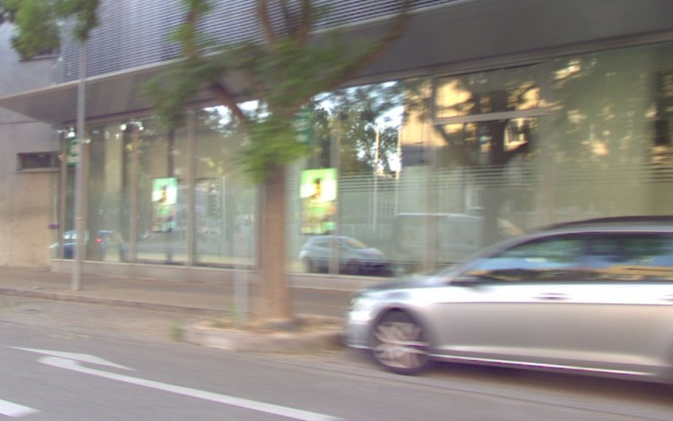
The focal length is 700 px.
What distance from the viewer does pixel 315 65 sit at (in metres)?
8.31

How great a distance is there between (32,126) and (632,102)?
1502 centimetres

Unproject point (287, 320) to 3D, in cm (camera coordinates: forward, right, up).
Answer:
(887, -64, -134)

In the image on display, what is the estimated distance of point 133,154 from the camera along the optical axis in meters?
18.1

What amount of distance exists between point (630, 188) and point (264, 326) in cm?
564

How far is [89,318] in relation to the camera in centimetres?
1075

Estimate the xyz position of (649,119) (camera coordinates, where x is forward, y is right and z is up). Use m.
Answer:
(10.99, 4.32, 1.24)

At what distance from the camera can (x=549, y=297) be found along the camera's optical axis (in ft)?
20.9

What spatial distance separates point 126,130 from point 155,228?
2785 millimetres

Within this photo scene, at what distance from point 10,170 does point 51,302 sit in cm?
793

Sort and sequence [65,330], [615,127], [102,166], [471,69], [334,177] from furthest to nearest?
[102,166] > [334,177] > [471,69] > [615,127] > [65,330]

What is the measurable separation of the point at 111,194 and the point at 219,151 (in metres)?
3.00

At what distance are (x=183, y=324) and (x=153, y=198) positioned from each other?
8.31 meters

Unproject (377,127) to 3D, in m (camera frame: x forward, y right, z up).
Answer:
(16.58, 0.87, 1.85)

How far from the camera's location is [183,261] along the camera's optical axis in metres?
15.6

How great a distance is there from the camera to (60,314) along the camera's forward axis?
37.2ft

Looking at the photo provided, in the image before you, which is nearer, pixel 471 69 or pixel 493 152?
pixel 471 69

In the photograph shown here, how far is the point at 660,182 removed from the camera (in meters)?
10.7

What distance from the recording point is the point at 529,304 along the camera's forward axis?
6471 mm

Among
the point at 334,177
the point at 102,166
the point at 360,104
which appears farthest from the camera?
the point at 102,166

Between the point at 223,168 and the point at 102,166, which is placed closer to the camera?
the point at 223,168

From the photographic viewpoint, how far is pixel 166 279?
604 inches
